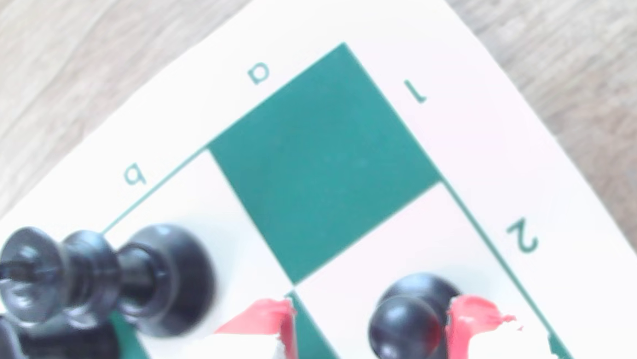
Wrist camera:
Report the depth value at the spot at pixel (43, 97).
The picture puts the spot at pixel (43, 97) at a depth of 6.5 inches.
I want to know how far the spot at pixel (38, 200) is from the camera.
From where the picture was taken, the spot at pixel (38, 200) is about 6.2 inches away.
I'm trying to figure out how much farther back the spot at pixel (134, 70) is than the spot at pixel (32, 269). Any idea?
Depth-wise, the spot at pixel (134, 70) exceeds the spot at pixel (32, 269) by 2.5 inches.
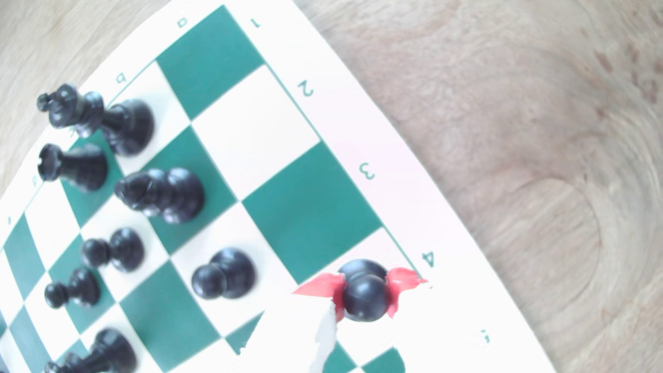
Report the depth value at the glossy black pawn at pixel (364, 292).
The picture puts the glossy black pawn at pixel (364, 292) at a depth of 4.2 inches.
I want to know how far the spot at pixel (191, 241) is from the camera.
From where the picture was taken, the spot at pixel (191, 241) is about 6.0 inches away.
